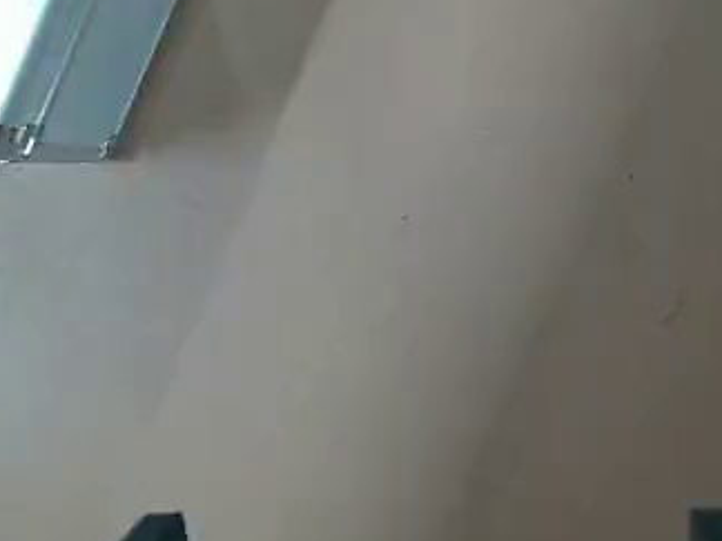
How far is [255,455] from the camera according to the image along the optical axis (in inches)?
24.34

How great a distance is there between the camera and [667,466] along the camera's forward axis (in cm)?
58.3

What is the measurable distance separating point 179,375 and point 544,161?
28.8cm

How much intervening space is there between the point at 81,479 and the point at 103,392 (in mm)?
63

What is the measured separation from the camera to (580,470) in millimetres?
591

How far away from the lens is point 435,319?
0.59 metres

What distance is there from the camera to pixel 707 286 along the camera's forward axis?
22.20 inches

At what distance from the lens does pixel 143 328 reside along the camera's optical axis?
2.024 feet

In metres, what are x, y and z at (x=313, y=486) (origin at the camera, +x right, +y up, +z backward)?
(-0.031, -0.148, -0.616)

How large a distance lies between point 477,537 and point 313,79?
335mm

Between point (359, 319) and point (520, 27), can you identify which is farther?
point (359, 319)

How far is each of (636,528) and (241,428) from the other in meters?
0.28

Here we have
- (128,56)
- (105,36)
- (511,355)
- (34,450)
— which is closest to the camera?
(105,36)

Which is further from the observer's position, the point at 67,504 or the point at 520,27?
the point at 67,504

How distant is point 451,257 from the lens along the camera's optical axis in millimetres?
584

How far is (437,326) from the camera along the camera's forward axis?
0.59 metres

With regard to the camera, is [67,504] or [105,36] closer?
[105,36]

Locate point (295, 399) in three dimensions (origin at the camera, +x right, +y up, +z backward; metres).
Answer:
(-0.043, -0.088, -0.610)

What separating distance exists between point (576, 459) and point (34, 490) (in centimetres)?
37.3

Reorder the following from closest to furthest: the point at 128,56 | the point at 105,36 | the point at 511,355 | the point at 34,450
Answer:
the point at 105,36, the point at 128,56, the point at 511,355, the point at 34,450

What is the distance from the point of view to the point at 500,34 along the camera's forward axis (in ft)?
1.84

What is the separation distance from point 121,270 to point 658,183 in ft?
1.21

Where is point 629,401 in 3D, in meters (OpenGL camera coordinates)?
(0.185, -0.091, -0.581)
